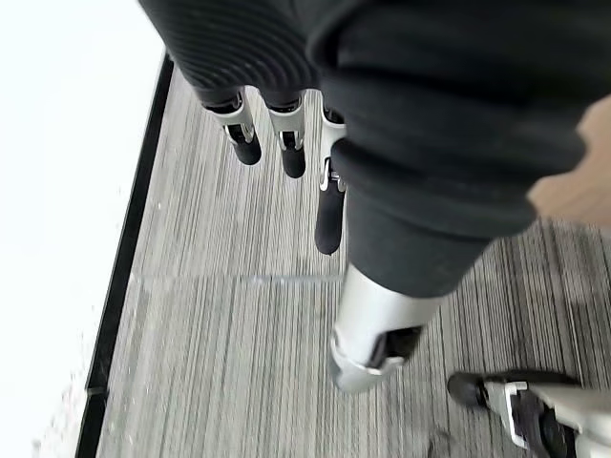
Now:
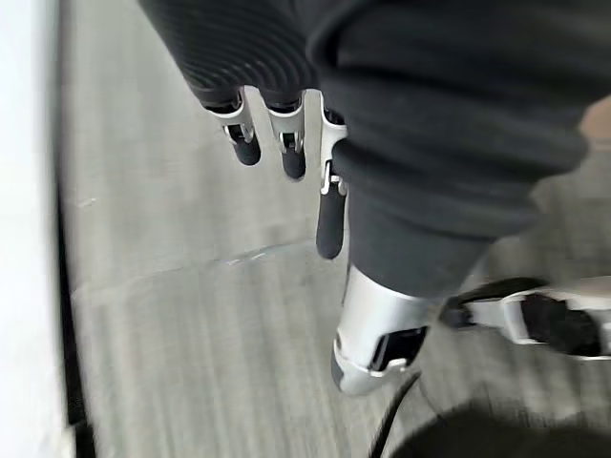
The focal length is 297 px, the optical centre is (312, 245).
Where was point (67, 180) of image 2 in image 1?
[154, 185]
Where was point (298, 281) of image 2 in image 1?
[315, 313]
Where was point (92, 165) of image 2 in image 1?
[176, 176]
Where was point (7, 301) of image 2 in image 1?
[79, 268]
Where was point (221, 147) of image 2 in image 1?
[279, 180]
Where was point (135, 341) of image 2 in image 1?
[164, 330]
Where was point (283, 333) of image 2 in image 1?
[289, 359]
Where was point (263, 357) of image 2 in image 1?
[266, 377]
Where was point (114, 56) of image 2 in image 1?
hidden
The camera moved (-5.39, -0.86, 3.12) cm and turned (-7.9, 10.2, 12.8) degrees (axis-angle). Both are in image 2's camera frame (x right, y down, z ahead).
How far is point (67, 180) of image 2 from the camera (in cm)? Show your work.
Same point in image 1: (154, 185)
Lens distortion: small
Corrected for the turn = (154, 185) rotated by (7.9, -10.2, -12.8) degrees = (55, 180)
Parallax in x = 55 − 67 = -12 px
Pixels from centre = 55 − 312 = -257 px
Depth = (focal length × move right − pixels from centre × move ahead) / parallax = (297 × (-5.39) − (-257) × 3.12) / (-12) = (-1600.83 − (-801.84)) / (-12) = -798.99 / (-12) = 66.6 cm
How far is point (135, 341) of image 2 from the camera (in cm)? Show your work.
Same point in image 1: (164, 330)
Lens distortion: small
Corrected for the turn = (164, 330) rotated by (7.9, -10.2, -12.8) degrees = (119, 332)
Parallax in x = 119 − 135 = -16 px
Pixels from centre = 119 − 312 = -193 px
Depth = (focal length × move right − pixels from centre × move ahead) / parallax = (297 × (-5.39) − (-193) × 3.12) / (-16) = (-1600.83 − (-602.16)) / (-16) = -998.67 / (-16) = 62.4 cm
